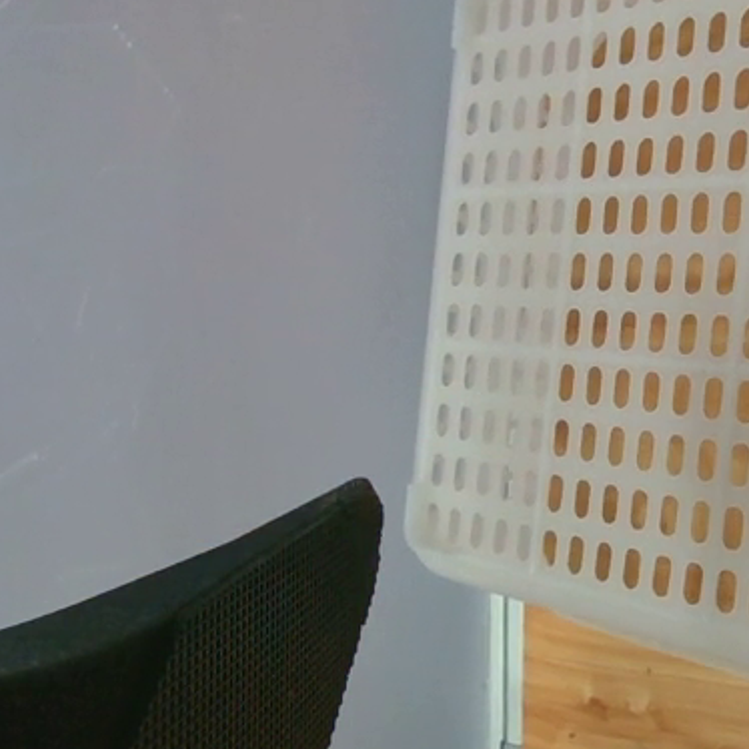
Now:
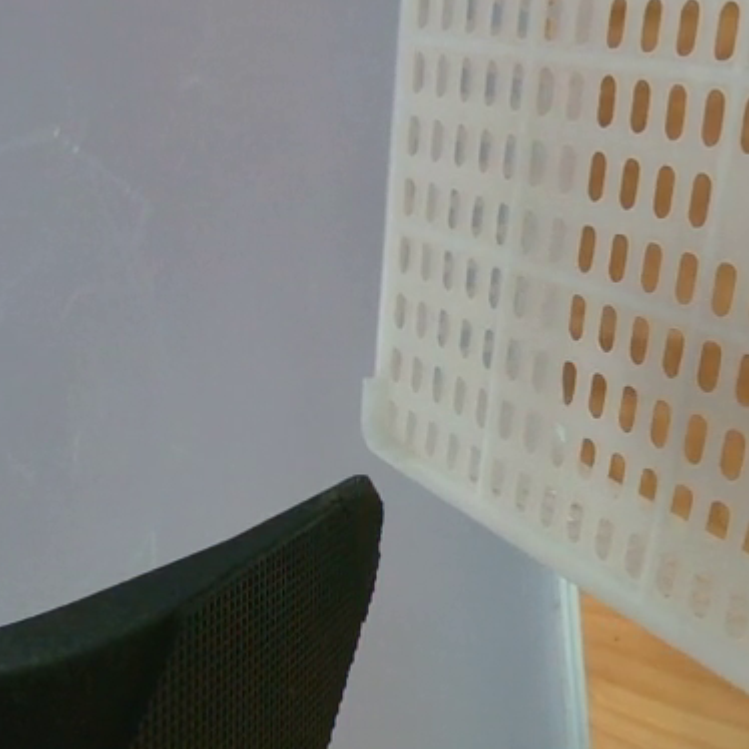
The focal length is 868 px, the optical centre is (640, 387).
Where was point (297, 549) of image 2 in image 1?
on the gripper
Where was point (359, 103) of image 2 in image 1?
[367, 72]
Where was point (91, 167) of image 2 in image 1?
[138, 63]
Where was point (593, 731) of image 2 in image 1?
[527, 663]
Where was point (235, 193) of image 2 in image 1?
[254, 118]
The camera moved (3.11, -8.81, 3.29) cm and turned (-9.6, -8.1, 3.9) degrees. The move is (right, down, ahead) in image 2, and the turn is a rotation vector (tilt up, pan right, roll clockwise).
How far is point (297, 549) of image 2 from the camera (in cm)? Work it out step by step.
Same point in image 1: it moves with the camera, so can't triangulate
Estimated depth ~ 11.2 cm
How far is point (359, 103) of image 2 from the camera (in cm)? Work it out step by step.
Same point in image 1: (367, 72)
Lens distortion: small
Without the rotation = (367, 72) rotated by (9.6, 8.1, -3.9) degrees = (455, -73)
Disparity in y = -73 - 103 = -176 px
Pixels from centre = -73 - 387 = -460 px
Depth = (focal length * move down - pixels from centre * move ahead) / disparity = (868 * (-8.81) - (-460) * 3.29) / (-176) = (-7647.08 - (-1513.4)) / (-176) = -6133.68 / (-176) = 34.9 cm
